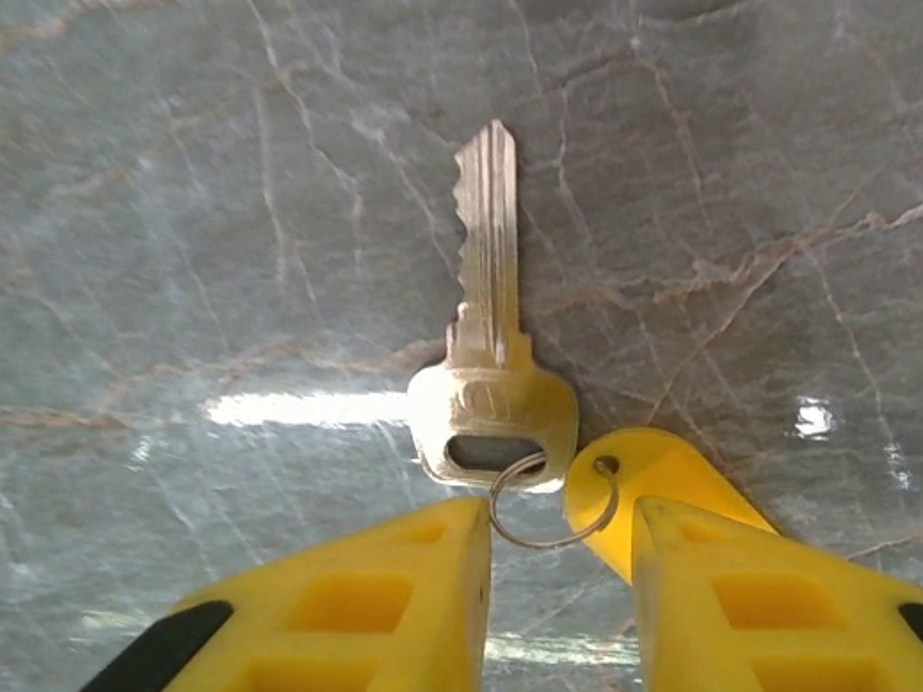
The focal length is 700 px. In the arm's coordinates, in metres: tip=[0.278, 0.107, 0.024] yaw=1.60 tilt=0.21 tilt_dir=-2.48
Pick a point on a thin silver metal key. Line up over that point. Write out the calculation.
Thin silver metal key: pixel (489, 290)
Going straight down, the gripper lands at: (571, 487)
Offset right in the picture ≈ -0.012 m
Offset up in the picture ≈ 0.030 m
Picture right, in the arm's axes = (cos(yaw), sin(yaw)) = (cos(1.60), sin(1.60)) = (-0.029, 1.000)
Picture up, in the arm's axes = (-sin(yaw), cos(yaw)) = (-1.000, -0.029)
Move = offset right · picture right + offset up · picture up = -0.012 · (-0.029, 1.000) + 0.030 · (-1.000, -0.029) = (-0.030, -0.013) m
Target = tip + move = (0.278, 0.107) + (-0.030, -0.013) = (0.248, 0.094) m
Distance to move = √((-0.030)² + (-0.013)²) = 0.033 m
Already lined up (within 0.02 m)? 0.033 ≥ 0.02, so no
